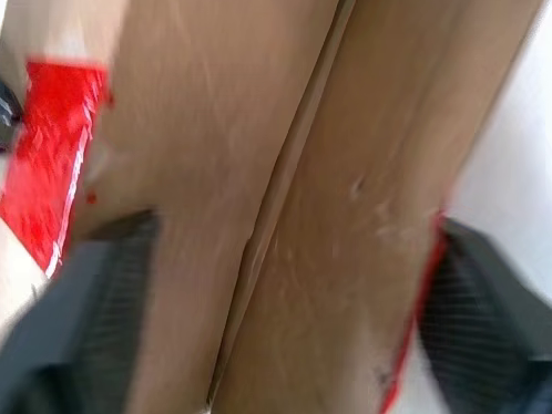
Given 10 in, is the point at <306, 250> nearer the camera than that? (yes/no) Yes
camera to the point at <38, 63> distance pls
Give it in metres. About 0.108 m
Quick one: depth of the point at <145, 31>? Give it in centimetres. About 8.4 cm
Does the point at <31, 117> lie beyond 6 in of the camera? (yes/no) No
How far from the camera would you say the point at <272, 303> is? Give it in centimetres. About 11.9 cm
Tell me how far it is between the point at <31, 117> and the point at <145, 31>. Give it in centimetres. About 4.5 cm
